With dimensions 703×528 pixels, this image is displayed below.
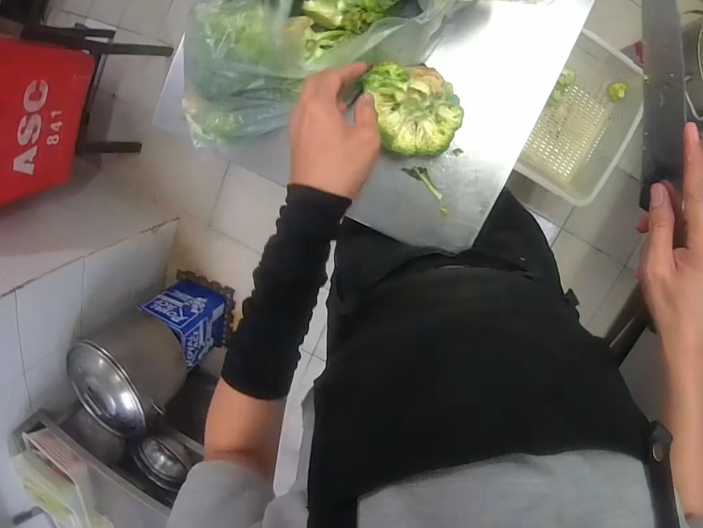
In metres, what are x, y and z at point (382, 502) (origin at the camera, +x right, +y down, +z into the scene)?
(0.011, 0.128, 0.193)

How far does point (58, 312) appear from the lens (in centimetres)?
115.1

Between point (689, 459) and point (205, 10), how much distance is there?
64.5cm

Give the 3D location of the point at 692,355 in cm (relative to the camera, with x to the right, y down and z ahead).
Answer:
(28.4, 8.1, 25.1)

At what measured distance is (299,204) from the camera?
1.096 feet

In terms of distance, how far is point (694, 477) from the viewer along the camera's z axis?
0.842 feet

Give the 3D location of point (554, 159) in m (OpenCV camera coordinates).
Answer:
(0.527, -0.279, 0.959)

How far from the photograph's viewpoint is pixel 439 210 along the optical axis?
533 millimetres

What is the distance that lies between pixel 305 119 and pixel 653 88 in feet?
0.933

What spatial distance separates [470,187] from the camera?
0.518 metres

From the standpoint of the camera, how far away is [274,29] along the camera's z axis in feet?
1.066

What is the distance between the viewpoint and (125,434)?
1226mm

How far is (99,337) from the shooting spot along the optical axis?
1.310 meters

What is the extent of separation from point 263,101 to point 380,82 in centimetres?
13.5

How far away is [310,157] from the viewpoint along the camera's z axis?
0.328m
